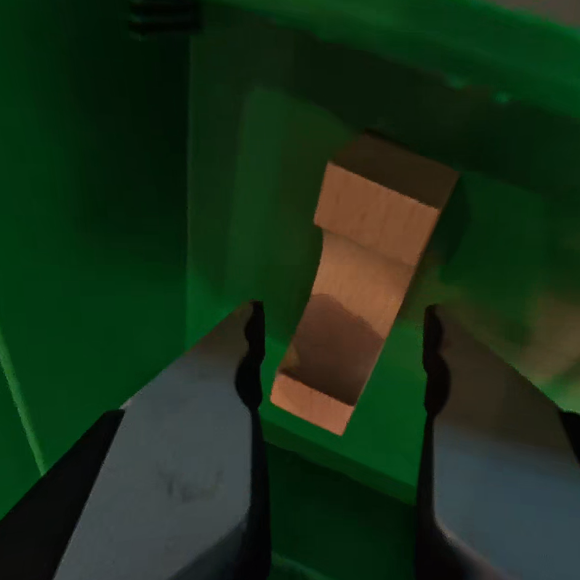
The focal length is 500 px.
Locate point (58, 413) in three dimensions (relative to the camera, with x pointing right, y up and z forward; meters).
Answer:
(-0.073, -0.041, 0.165)

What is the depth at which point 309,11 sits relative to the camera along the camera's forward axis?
4.4 cm

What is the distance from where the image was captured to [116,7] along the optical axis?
12.9 cm

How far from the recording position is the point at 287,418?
222 mm

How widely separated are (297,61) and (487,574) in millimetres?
132

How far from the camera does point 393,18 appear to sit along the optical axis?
41mm

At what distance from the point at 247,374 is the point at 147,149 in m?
0.08

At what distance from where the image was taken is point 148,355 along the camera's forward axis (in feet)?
0.66

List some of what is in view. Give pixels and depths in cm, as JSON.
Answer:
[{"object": "plain wooden arch block", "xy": [359, 273], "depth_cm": 13.6}, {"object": "green bin", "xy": [23, 157], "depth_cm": 12.2}]

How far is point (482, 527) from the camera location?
0.06 m

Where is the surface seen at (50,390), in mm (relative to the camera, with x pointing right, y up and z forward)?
(-71, -32, 158)

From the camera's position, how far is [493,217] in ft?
0.46

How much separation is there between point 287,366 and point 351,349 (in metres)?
0.02

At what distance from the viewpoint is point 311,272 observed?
6.97 inches
